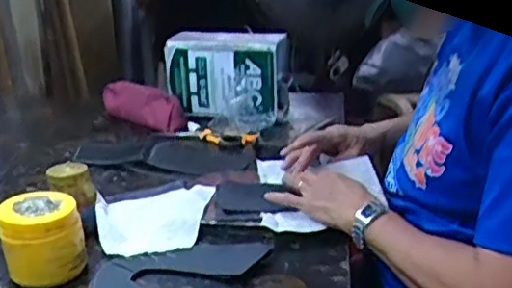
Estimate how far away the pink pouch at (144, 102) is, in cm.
136.9
